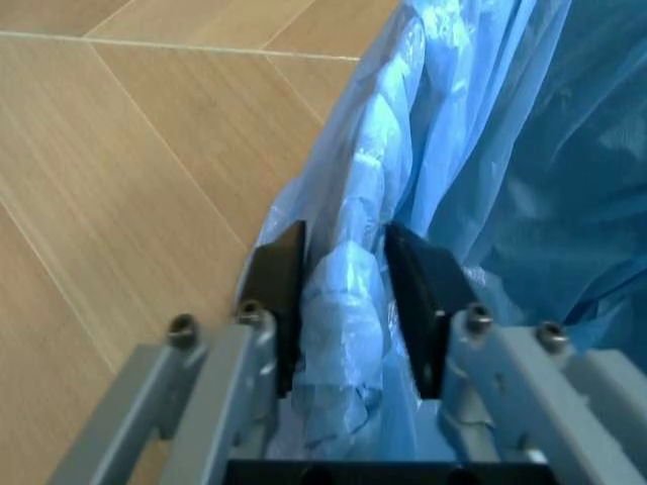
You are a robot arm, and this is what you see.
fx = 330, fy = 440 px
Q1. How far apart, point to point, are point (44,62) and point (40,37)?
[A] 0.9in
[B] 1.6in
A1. A

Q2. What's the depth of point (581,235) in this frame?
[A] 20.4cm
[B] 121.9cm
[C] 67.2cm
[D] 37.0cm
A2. A

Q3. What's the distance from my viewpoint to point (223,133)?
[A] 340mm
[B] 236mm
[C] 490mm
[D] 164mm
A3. A

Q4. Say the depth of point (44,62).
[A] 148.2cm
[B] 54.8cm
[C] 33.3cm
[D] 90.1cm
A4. C

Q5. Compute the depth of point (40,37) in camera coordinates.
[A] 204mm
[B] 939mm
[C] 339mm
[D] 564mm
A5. C

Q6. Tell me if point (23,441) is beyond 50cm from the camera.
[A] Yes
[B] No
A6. B

